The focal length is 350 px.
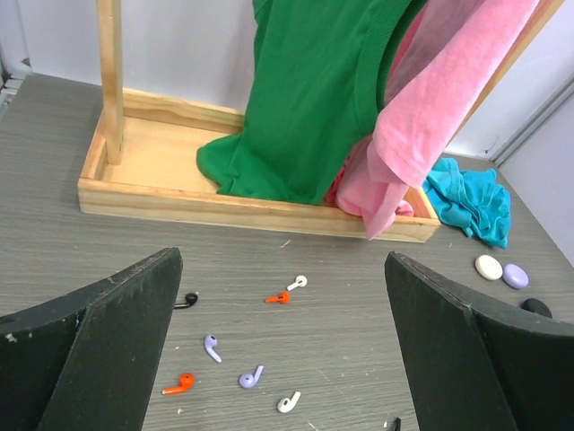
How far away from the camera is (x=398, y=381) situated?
45.4cm

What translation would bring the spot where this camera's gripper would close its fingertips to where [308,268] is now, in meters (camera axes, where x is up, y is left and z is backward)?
(-0.060, -0.034, -0.376)

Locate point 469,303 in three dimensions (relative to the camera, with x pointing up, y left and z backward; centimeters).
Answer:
(-2.2, -4.6, -8.8)

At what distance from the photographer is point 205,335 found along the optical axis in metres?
0.413

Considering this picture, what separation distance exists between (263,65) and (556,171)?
0.781 m

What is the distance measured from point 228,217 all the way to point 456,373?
1.463 ft

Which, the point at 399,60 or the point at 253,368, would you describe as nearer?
the point at 399,60

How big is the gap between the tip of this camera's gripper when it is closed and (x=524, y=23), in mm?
273

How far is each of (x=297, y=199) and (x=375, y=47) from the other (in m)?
0.274

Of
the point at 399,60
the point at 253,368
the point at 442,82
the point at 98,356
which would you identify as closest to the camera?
the point at 98,356

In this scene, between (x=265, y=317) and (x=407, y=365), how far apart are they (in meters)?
0.345

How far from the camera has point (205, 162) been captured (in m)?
0.571

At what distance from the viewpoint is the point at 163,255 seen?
0.436 ft

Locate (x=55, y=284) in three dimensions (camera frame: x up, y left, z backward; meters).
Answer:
(-0.076, 0.263, -0.395)

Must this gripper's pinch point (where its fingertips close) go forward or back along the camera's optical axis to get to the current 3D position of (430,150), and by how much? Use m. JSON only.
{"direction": "forward", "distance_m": 0.175}

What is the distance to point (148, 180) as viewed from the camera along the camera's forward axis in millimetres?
531

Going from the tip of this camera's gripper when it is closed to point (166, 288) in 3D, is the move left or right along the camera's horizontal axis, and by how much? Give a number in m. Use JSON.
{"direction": "left", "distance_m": 0.043}

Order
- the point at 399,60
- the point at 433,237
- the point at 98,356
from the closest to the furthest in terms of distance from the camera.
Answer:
the point at 98,356, the point at 399,60, the point at 433,237

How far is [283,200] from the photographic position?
1.875 feet

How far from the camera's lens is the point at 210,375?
1.265ft

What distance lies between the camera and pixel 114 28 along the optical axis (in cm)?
38.5

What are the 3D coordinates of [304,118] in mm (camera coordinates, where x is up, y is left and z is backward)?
(129, -23, -462)

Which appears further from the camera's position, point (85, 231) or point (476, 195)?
point (476, 195)

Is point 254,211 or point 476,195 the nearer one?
point 254,211

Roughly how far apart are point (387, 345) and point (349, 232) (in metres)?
0.186

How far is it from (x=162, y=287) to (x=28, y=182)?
0.460 m

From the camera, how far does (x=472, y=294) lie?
95 millimetres
